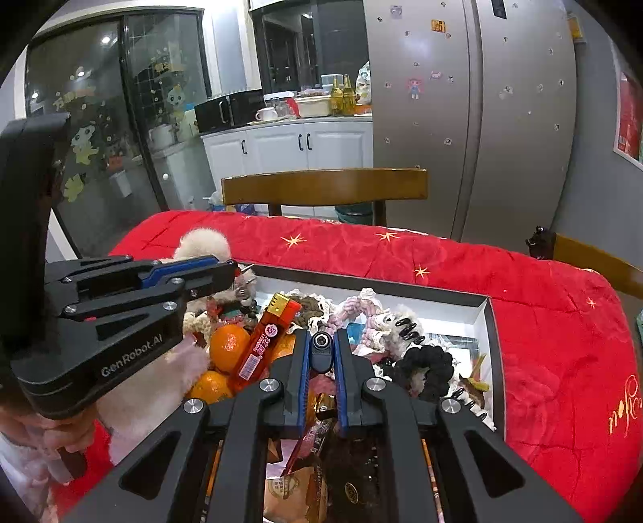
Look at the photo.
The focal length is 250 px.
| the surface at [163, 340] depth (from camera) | 9 cm |
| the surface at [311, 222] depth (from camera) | 36 cm |
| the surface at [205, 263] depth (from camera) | 16 cm |
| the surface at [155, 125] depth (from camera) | 123 cm |
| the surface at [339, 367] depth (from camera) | 9 cm |
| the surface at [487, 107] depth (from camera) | 60 cm |
